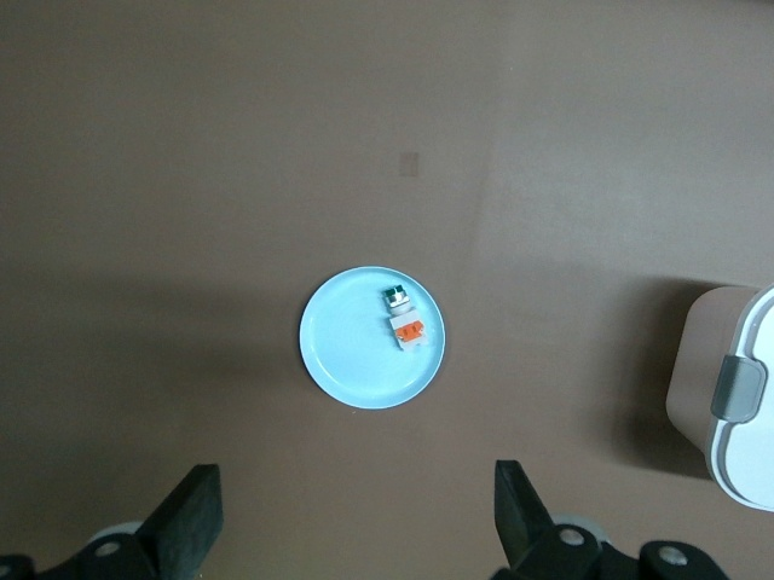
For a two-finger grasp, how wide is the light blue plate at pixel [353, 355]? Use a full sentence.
The light blue plate at pixel [353, 355] measures 18.4 cm across.

